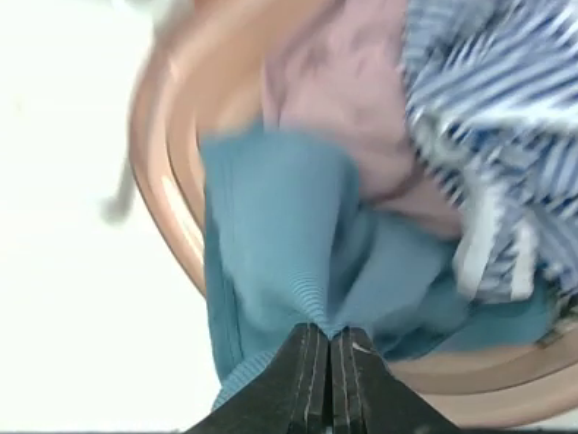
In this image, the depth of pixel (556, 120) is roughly 31.6 centimeters.
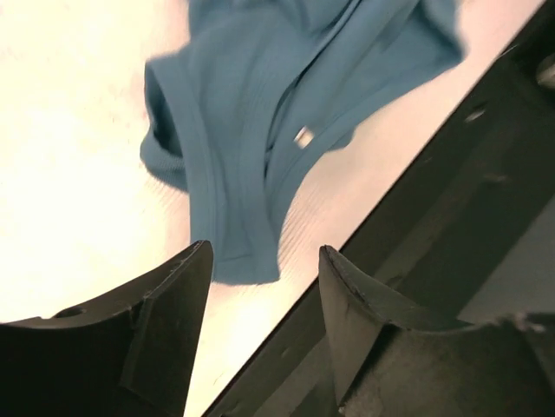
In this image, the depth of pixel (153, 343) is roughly 8.3 centimeters.
